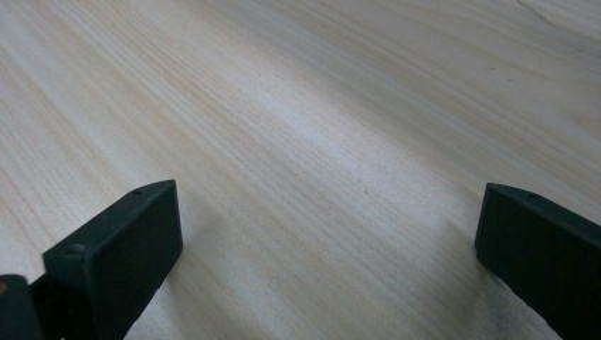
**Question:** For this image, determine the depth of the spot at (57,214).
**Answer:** ~10.4 cm

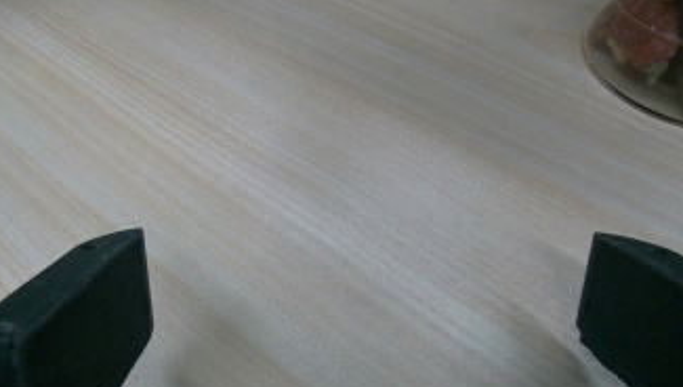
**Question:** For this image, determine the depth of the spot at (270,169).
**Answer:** ~13.2 cm

